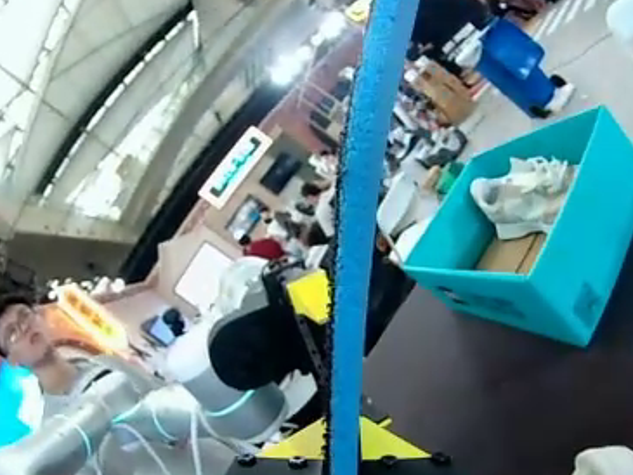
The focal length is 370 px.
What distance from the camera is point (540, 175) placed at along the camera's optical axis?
49.6 cm

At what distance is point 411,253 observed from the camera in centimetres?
68.0

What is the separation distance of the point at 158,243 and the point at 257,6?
5143 mm

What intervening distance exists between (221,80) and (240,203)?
2.445 metres

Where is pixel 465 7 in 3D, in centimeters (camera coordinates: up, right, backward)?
(414.4, 245.8, -510.4)

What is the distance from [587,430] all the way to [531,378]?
0.127 metres

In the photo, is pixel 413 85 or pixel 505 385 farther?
pixel 413 85

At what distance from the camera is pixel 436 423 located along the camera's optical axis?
1.626ft

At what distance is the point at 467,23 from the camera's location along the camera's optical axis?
5.232 m

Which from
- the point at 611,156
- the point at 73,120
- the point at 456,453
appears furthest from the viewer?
the point at 73,120

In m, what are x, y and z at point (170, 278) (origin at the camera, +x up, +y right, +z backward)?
(-0.767, -3.011, -7.082)

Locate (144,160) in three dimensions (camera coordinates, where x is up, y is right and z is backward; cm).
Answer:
(161.6, -342.0, -663.5)

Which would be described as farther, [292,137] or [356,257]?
[292,137]

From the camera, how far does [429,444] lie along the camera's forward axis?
18.65 inches

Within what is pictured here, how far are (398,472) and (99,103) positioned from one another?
6.702 meters

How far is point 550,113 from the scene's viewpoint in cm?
248.0

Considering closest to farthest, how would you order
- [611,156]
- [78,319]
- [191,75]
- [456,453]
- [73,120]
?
[611,156], [456,453], [78,319], [73,120], [191,75]

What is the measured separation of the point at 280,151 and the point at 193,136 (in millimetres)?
1813

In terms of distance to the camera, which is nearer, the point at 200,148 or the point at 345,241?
the point at 345,241

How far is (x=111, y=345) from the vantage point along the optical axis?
4.251m

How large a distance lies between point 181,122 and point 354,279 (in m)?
7.300

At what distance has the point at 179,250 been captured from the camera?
7099mm

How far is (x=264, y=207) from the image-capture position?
6.970 metres
